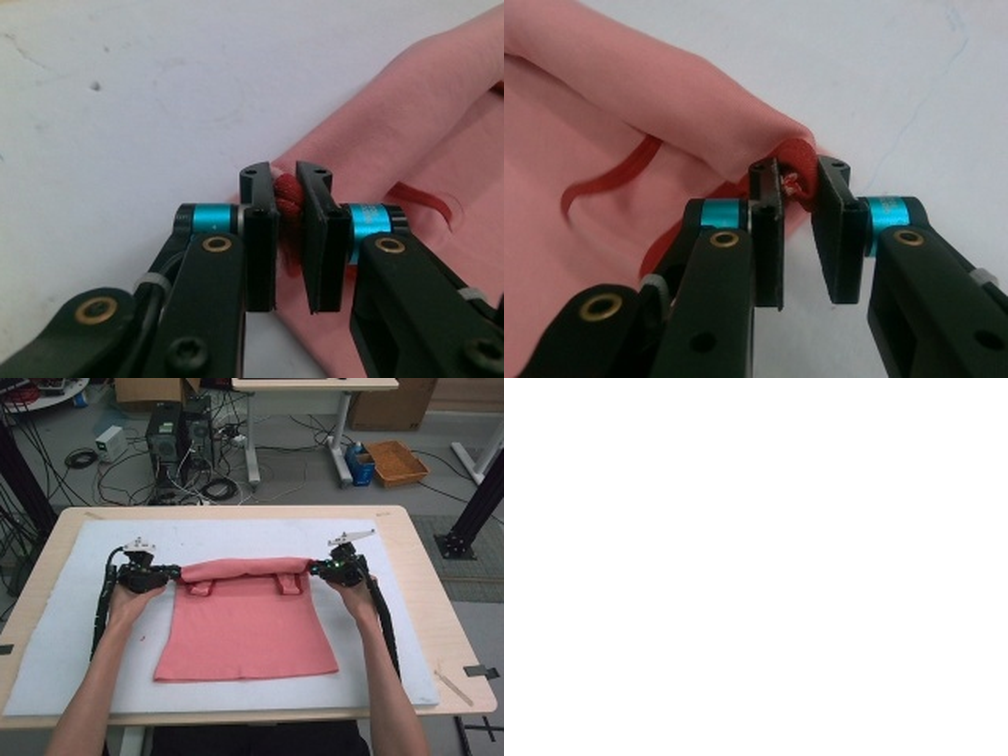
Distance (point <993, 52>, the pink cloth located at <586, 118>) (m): 0.225
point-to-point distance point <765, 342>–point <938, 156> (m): 0.111
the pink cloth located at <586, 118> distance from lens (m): 0.185
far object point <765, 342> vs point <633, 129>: point <633, 129>
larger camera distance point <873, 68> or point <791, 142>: point <873, 68>
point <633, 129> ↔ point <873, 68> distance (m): 0.133
